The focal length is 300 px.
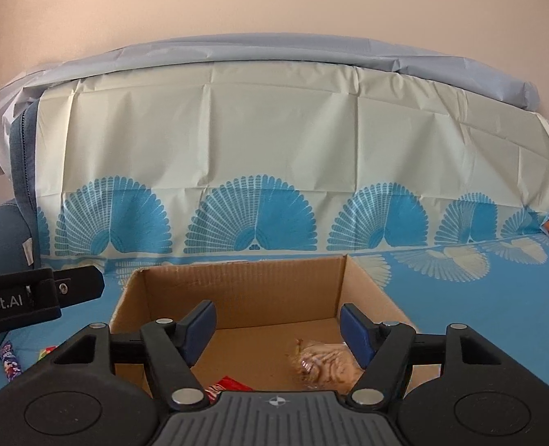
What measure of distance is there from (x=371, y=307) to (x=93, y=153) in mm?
573

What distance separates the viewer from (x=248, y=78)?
1.919 feet

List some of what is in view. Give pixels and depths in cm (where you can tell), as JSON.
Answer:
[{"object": "creased plastic cover", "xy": [241, 134], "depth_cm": 59.2}, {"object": "red glossy wrapper", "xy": [228, 385]}, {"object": "sofa", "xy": [4, 248]}, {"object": "small green-yellow packet", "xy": [46, 352]}, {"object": "open cardboard box", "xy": [241, 289], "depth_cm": 38.3}]

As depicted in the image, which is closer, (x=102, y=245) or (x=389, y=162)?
(x=102, y=245)

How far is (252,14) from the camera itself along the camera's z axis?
0.662m

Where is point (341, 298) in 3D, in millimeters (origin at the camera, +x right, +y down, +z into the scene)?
(93, 105, 408)

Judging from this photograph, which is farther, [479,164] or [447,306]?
[479,164]

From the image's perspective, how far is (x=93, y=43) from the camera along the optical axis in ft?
1.981

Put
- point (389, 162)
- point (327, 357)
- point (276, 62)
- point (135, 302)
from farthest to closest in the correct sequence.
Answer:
point (389, 162), point (276, 62), point (135, 302), point (327, 357)

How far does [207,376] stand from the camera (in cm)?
31.8

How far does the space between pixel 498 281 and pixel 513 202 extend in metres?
0.372

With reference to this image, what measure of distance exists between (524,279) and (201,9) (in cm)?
104.8

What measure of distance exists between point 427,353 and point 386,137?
65.4 cm

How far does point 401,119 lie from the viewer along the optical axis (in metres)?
0.654

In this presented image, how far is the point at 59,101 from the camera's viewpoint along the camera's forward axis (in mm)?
510

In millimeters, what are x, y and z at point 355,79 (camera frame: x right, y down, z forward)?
(183, -330, 627)

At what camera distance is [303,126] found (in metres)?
0.615

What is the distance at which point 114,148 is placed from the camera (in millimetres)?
543
